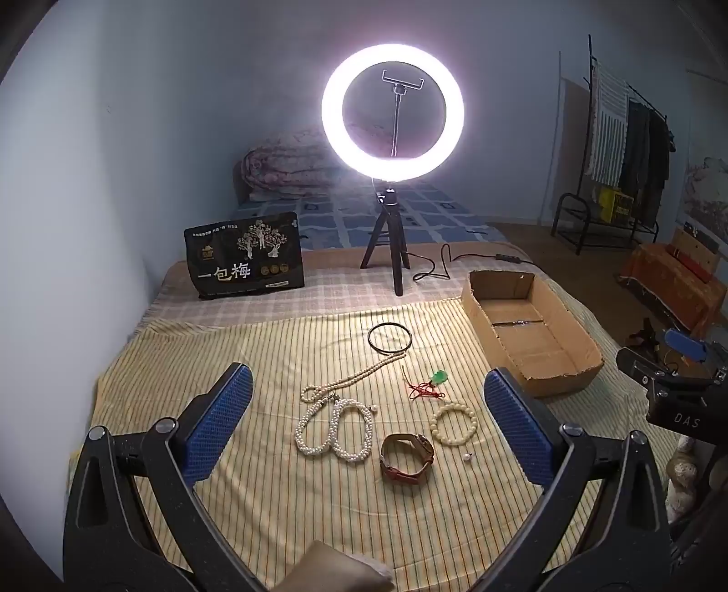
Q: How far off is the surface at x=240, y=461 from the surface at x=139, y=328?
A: 35.0 cm
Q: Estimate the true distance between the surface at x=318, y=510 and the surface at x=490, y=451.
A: 20.6 cm
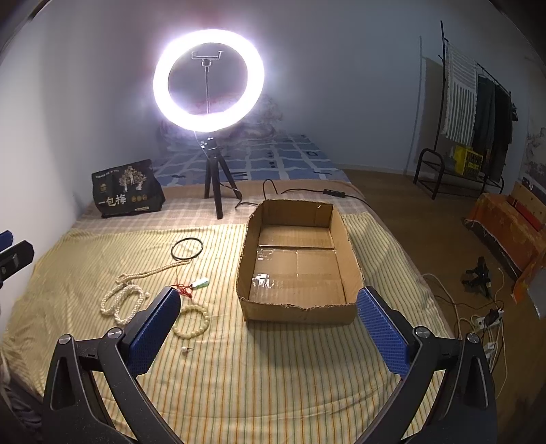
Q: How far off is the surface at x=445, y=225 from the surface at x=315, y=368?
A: 144.8 cm
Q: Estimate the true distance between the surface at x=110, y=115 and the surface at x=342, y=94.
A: 167.2 cm
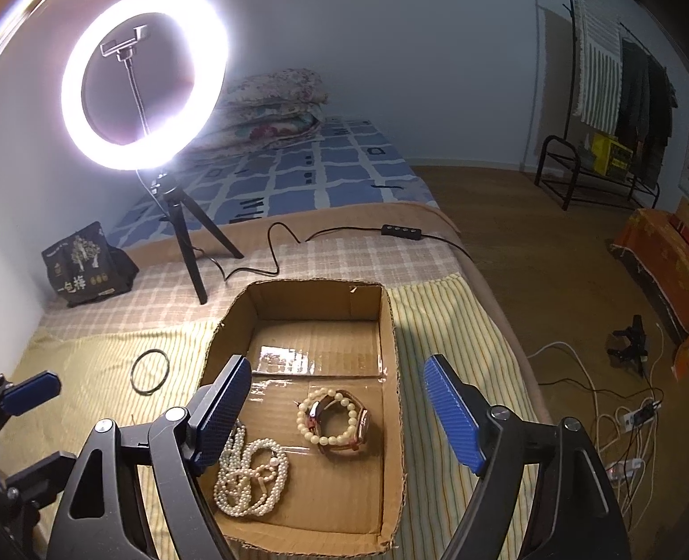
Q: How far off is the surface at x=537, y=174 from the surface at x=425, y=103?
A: 84.9 cm
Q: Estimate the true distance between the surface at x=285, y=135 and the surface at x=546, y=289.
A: 114.2 cm
